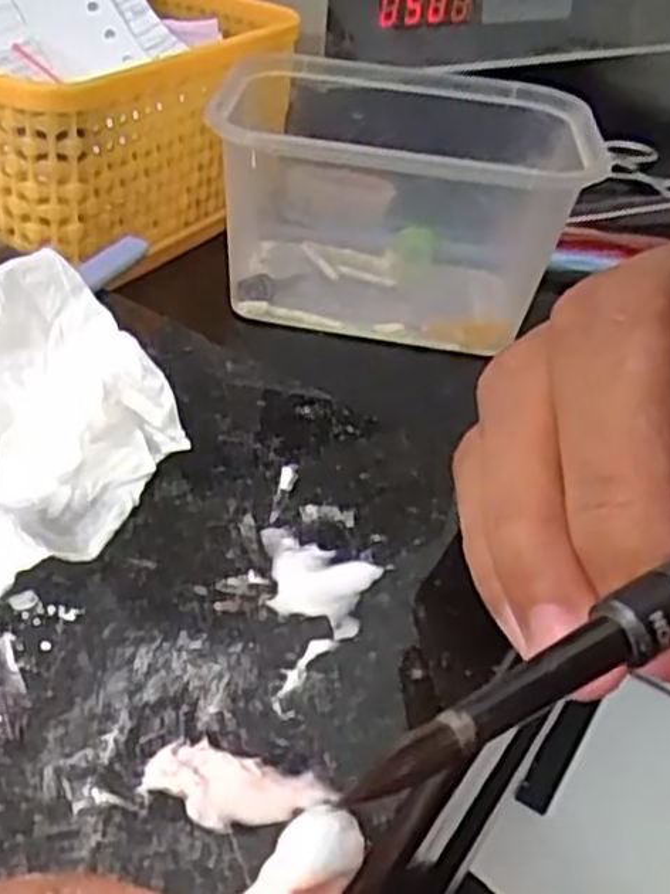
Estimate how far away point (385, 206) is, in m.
0.26
